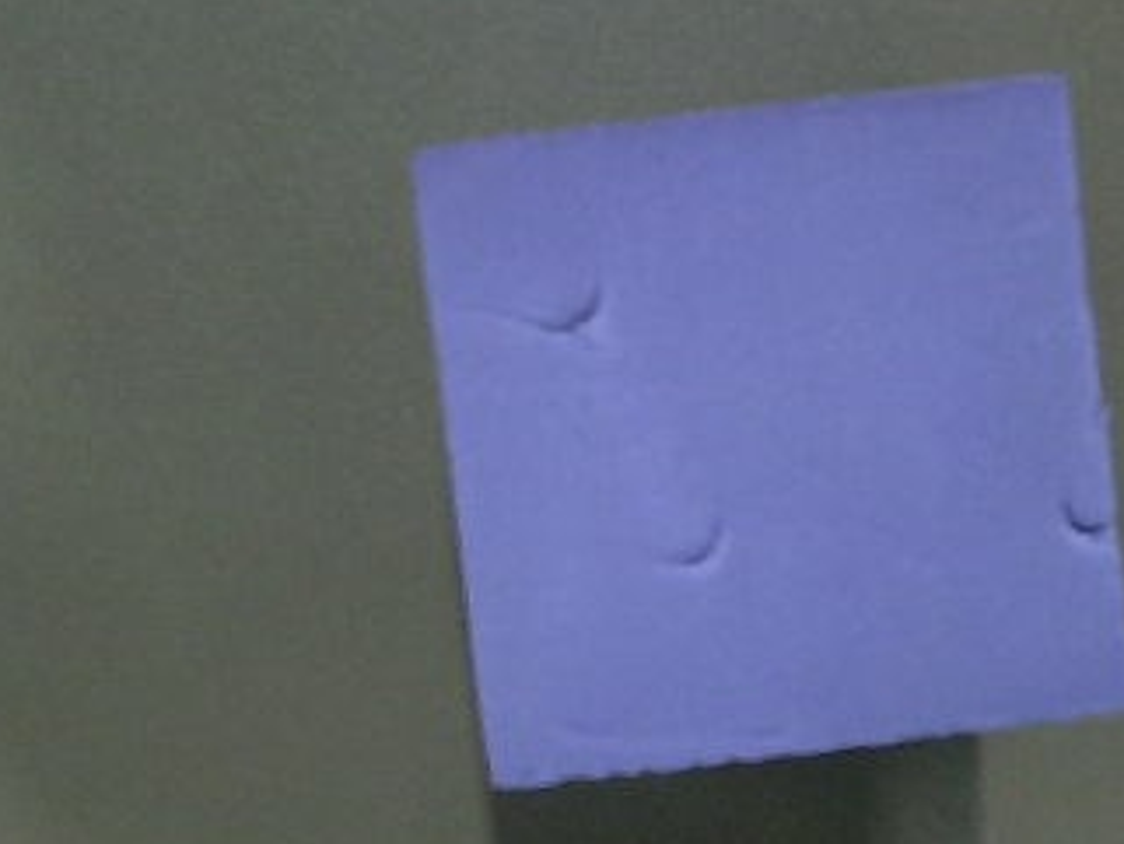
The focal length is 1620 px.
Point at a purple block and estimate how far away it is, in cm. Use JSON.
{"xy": [779, 422], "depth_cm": 14.9}
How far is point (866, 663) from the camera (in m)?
0.150
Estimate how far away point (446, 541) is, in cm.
20.9
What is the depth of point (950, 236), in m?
0.149
